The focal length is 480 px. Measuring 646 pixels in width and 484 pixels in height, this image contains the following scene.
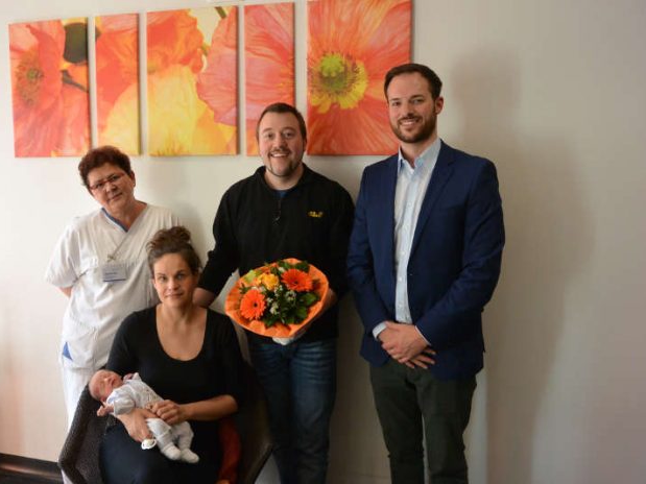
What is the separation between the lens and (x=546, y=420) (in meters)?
2.12

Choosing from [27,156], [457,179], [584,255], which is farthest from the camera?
[27,156]

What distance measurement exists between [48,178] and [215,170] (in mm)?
986

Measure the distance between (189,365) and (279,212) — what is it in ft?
2.28

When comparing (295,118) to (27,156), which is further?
(27,156)

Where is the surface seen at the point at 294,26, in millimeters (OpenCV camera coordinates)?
(-129, -977, 2163)

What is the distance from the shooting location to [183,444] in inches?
65.7

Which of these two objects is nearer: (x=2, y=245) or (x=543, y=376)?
(x=543, y=376)

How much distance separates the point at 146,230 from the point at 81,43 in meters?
1.08

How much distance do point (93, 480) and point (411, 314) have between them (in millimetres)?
1306

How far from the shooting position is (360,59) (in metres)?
2.10

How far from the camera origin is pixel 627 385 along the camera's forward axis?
204cm

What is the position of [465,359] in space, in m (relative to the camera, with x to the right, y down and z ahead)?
(0.51, 0.42, 1.71)

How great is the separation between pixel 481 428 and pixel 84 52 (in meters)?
2.66

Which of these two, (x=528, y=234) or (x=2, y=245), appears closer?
(x=528, y=234)

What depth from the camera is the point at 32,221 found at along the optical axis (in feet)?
8.52

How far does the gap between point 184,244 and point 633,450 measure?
2076 mm

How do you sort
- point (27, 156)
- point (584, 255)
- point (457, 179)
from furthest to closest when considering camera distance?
1. point (27, 156)
2. point (584, 255)
3. point (457, 179)

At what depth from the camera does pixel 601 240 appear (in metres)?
2.01

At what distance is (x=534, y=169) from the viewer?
2.02m

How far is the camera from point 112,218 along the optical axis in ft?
7.05

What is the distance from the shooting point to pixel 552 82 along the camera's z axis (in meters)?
1.97

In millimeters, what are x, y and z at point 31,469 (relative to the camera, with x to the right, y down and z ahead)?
(-1683, 1317, 2716)
